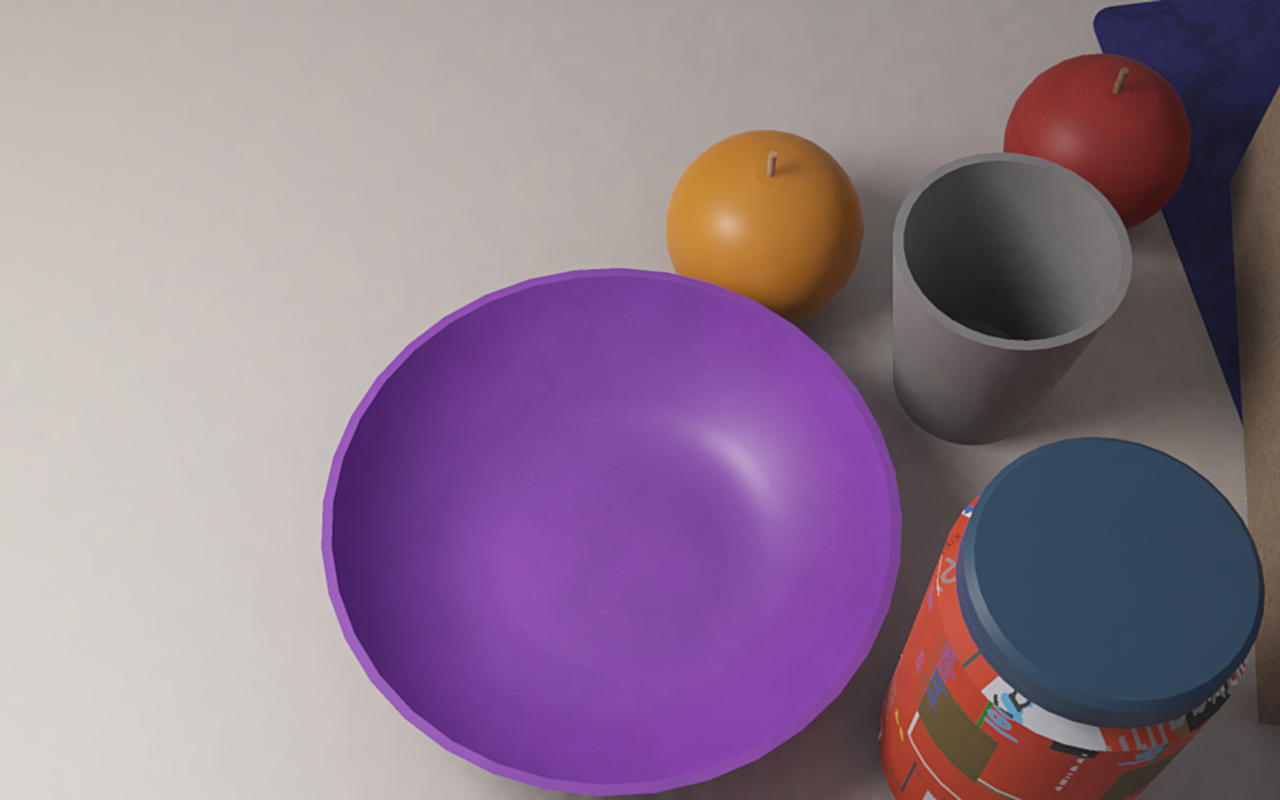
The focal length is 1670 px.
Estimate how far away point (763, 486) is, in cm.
52.6
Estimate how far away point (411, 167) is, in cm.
59.7
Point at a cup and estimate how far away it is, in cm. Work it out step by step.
Position in the image: (998, 281)
Edge pixels: (1012, 153), (1012, 434)
Size in pixels = 434 - 153 = 281 px
Actual size ≈ 9.1 cm
Distance = focal length · actual size / size in pixels = 1670 · 9.1 / 281 = 54.1 cm
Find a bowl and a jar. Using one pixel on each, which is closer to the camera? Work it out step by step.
Bowl: at (611, 531), depth ≈ 52.4 cm
Jar: at (1073, 630), depth ≈ 36.7 cm
Compare the depths: 36.7 < 52.4
Closer: jar
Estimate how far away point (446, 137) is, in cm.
60.4
